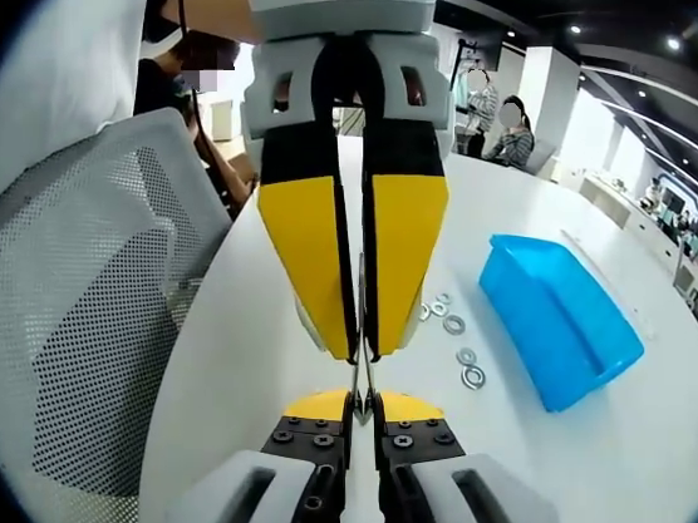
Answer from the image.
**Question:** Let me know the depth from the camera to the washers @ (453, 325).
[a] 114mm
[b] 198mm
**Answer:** b

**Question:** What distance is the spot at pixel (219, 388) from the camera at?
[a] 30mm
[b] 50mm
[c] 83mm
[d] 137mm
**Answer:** d

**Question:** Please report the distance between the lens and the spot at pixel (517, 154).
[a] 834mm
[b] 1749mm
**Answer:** b

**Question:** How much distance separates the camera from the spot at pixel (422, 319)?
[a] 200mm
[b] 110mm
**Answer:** a

